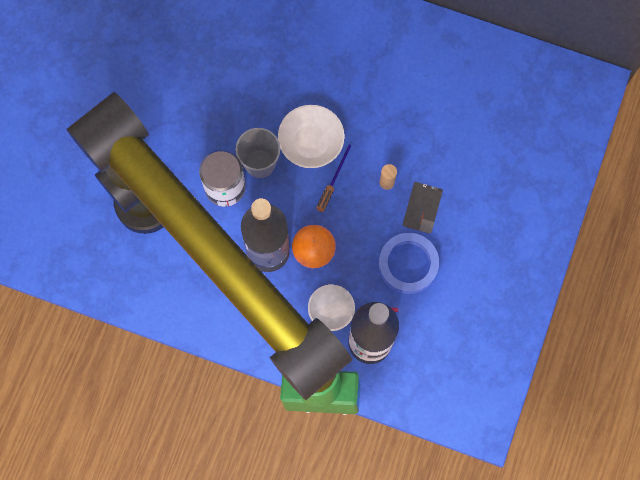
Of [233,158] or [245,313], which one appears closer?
[245,313]

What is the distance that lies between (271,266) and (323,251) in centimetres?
9.5

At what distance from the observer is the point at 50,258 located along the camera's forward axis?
2.154 metres

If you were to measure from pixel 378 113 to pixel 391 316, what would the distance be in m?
0.464

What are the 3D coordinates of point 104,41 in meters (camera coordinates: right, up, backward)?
(-0.398, 0.367, -2.249)

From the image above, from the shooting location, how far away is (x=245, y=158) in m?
2.180

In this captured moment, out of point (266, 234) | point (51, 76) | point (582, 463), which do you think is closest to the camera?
point (266, 234)

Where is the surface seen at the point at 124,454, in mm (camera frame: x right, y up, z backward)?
(-430, -472, -2677)

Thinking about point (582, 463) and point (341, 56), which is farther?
point (582, 463)

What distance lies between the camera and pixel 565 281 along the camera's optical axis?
2.771 metres

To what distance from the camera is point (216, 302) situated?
213.7 cm

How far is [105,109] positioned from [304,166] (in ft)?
1.663

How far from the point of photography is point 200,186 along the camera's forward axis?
218.6 cm

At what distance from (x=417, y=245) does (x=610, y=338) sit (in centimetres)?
78.6

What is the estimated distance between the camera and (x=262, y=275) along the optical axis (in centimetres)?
174.0

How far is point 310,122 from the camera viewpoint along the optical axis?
86.90 inches

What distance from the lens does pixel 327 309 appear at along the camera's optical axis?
2.131 m
